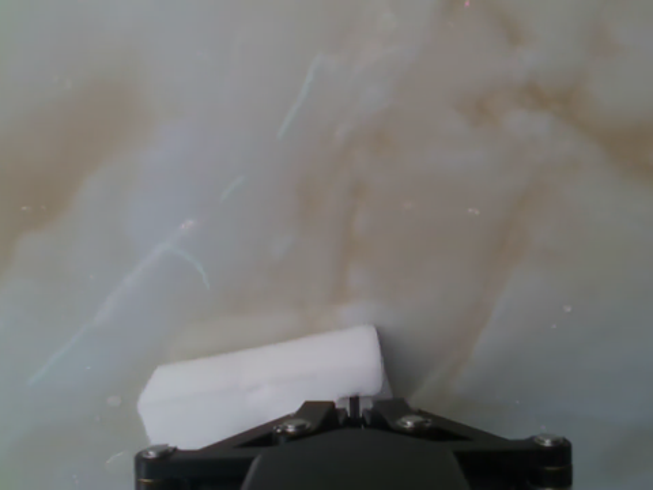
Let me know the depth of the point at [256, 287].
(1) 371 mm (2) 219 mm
2
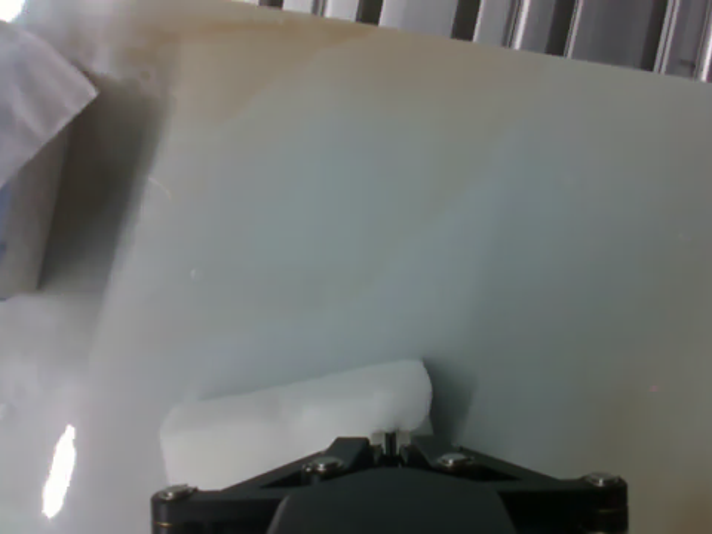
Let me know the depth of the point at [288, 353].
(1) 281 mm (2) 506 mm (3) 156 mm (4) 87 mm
1
